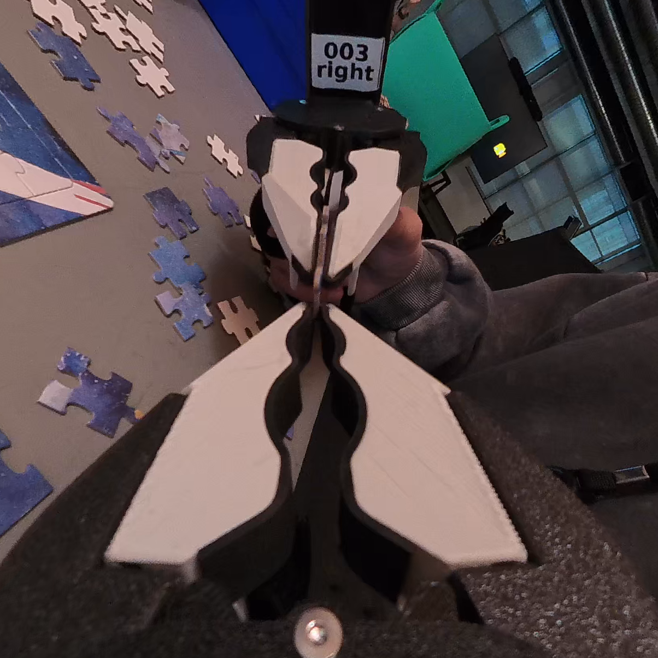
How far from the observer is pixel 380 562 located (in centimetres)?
7.0

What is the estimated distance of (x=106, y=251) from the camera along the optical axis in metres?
0.217

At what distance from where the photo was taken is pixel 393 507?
70mm

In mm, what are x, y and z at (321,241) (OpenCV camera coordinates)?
(-3, -32, 167)

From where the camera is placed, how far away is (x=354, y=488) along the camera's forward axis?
0.073 meters

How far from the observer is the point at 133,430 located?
0.084 metres

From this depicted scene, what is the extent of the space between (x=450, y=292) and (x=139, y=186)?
0.817 ft

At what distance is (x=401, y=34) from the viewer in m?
1.360

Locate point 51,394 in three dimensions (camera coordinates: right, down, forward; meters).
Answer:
(-0.102, 0.025, 0.160)

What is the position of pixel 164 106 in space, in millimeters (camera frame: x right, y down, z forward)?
(-120, -161, 329)

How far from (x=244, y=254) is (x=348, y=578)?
0.223m

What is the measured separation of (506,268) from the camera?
52.77 inches

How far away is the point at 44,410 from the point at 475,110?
1.516 metres

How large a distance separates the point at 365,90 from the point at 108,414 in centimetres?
22.1

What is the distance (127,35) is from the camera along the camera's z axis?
1.088 ft

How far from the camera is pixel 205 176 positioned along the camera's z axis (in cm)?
33.2
